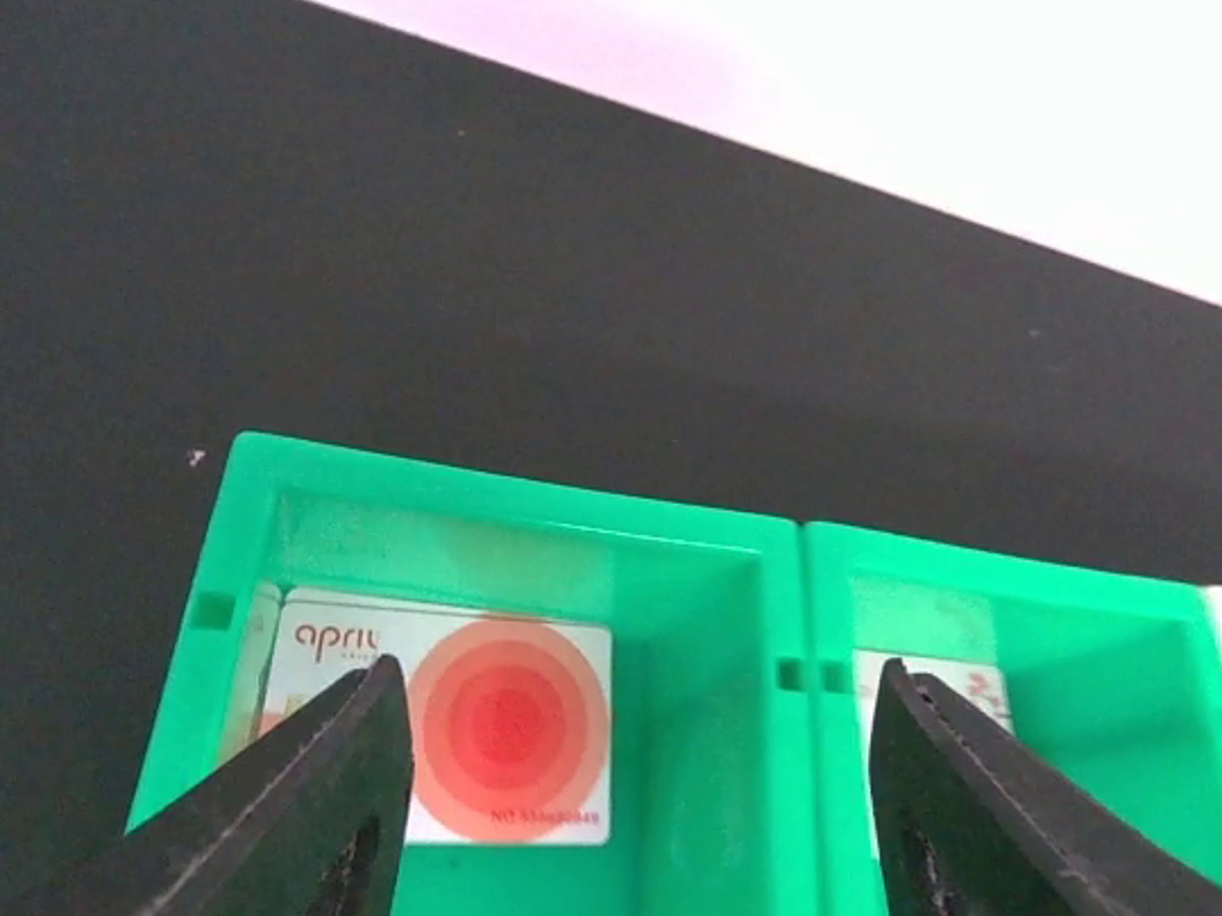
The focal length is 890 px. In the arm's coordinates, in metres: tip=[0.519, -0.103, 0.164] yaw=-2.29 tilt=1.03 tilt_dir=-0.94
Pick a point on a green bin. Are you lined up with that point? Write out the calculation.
Green bin: at (708, 858)
Where the gripper would land if lowered straight down: (445, 838)
Offset right in the image ≈ 0.051 m
Offset up in the image ≈ -0.005 m
Image right, in the arm's axes = (cos(yaw), sin(yaw)) = (cos(-2.29), sin(-2.29)) = (-0.659, -0.752)
Image up, in the arm's axes = (-sin(yaw), cos(yaw)) = (0.752, -0.659)
Move = offset right × image right + offset up × image up = 0.051 × (-0.659, -0.752) + (-0.005) × (0.752, -0.659) = (-0.037, -0.035) m
Target = tip + move = (0.519, -0.103) + (-0.037, -0.035) = (0.482, -0.138) m
Length of the move = √((-0.037)² + (-0.035)²) = 0.051 m
Lined up (within 0.02 m)? 0.051 ≥ 0.02, so no
